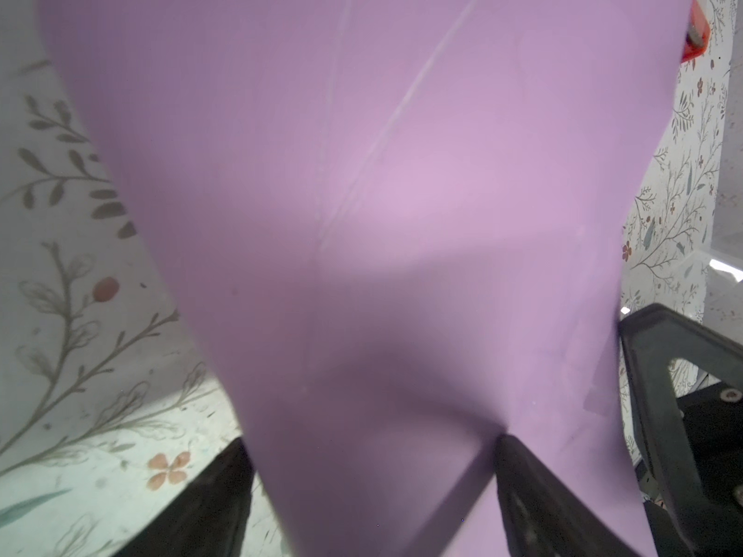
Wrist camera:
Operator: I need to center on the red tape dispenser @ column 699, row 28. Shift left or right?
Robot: right
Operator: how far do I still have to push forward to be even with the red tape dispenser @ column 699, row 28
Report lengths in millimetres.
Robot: 41
